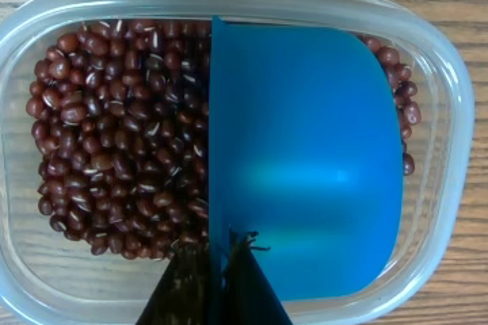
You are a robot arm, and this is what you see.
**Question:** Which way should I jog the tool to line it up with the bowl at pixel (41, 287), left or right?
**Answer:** Left!

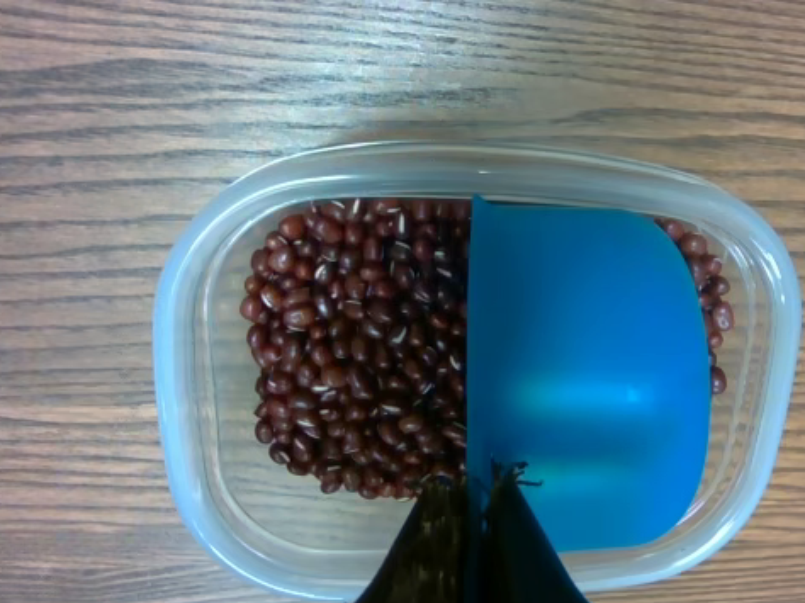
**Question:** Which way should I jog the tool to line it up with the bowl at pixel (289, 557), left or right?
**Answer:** Left!

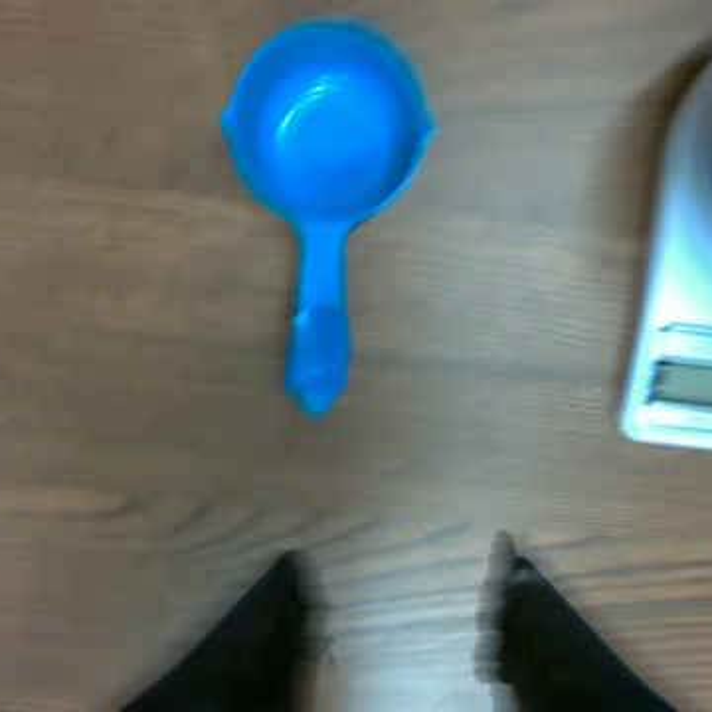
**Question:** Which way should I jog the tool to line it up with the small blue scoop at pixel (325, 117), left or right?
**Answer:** Left!

